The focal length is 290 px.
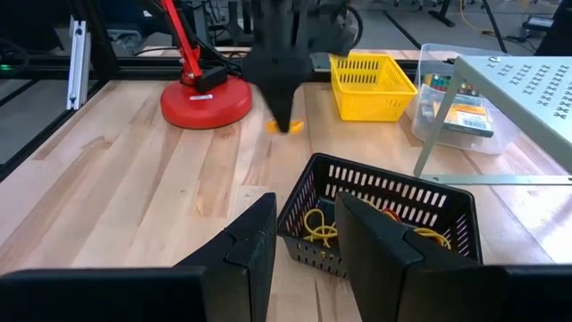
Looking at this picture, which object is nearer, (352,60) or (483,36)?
(352,60)

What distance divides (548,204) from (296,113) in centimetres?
34.1

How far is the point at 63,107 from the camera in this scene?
1.570 feet

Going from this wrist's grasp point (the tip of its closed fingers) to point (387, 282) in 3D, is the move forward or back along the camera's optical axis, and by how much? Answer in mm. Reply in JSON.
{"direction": "back", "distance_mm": 42}

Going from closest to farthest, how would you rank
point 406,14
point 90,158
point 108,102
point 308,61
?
point 308,61 → point 90,158 → point 108,102 → point 406,14

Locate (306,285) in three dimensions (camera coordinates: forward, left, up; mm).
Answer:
(252, -18, -111)

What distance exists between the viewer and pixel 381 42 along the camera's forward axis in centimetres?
309.4

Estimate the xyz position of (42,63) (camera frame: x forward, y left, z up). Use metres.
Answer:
(0.565, 0.477, 0.185)

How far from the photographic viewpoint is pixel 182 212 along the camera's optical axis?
31.1 centimetres

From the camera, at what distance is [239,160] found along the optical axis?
1.239 ft

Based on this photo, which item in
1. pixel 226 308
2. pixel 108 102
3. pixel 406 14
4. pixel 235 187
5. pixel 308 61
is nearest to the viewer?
pixel 226 308

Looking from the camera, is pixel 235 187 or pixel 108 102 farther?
pixel 108 102

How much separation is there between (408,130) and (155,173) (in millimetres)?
363

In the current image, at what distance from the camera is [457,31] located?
3459mm

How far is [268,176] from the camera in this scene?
1.169ft

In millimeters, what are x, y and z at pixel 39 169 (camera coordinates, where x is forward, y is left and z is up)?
(357, 305, -14)

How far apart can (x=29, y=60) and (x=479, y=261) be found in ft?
2.595

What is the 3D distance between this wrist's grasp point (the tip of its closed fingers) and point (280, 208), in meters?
0.212

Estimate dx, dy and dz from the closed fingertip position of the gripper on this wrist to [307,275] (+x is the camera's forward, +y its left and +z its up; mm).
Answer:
(149, -9, -86)

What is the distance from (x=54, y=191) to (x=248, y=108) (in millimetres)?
273

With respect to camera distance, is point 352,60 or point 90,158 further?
point 352,60

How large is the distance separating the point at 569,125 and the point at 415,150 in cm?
22.6

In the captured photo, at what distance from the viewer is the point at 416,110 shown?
42.1 centimetres

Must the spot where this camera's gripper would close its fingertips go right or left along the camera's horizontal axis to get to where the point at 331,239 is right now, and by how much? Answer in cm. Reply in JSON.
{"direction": "right", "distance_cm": 3.4}

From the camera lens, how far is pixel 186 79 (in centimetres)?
43.9

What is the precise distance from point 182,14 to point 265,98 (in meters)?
0.231

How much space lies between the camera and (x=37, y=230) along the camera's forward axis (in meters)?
0.289
